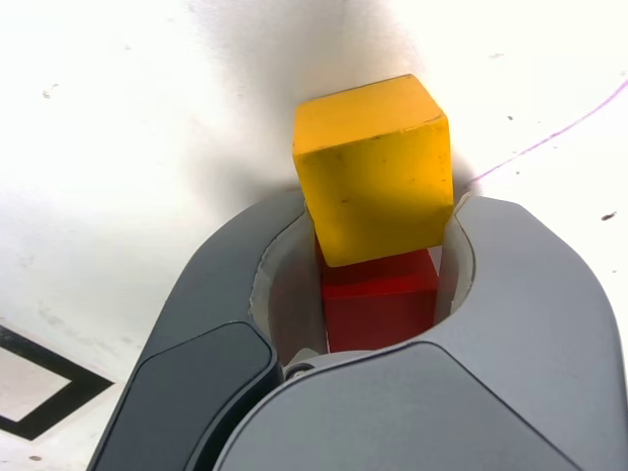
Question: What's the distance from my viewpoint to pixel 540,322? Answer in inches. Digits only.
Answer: 2.6

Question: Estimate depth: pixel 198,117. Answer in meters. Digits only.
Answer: 0.136

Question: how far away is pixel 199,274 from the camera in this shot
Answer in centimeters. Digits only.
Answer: 9.0

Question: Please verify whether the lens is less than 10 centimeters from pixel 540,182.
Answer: no

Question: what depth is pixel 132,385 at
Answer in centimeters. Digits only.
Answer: 6.9

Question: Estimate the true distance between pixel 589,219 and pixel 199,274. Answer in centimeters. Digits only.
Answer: 15.4

